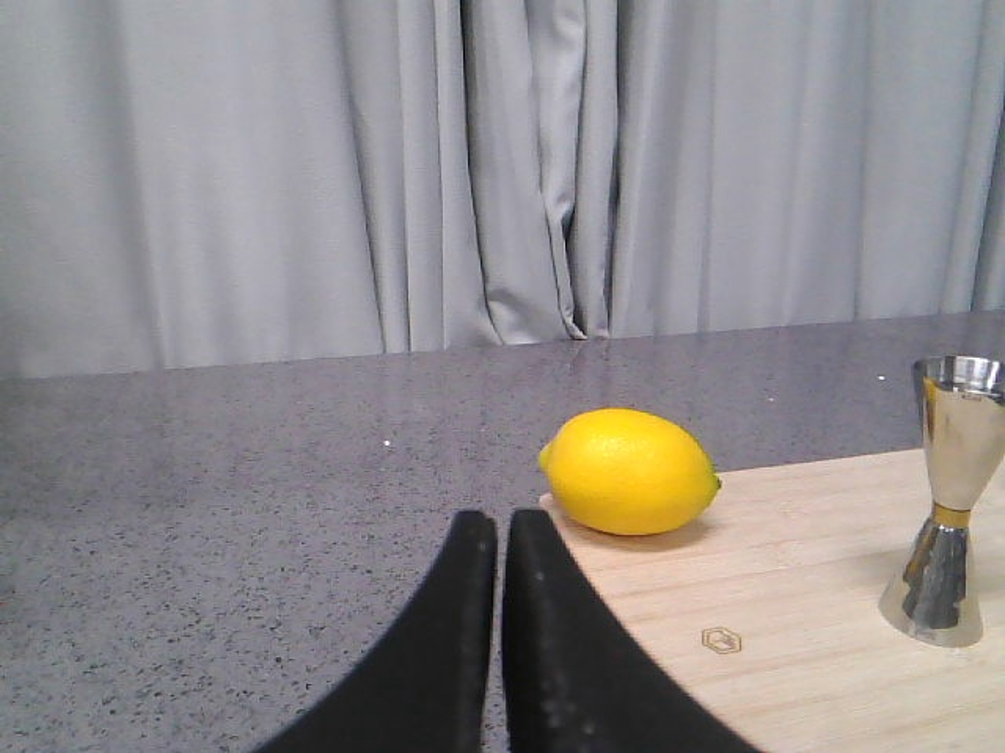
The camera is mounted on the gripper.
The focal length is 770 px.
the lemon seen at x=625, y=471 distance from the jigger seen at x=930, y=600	138mm.
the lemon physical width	85mm.
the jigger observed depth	332mm.
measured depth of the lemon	376mm.
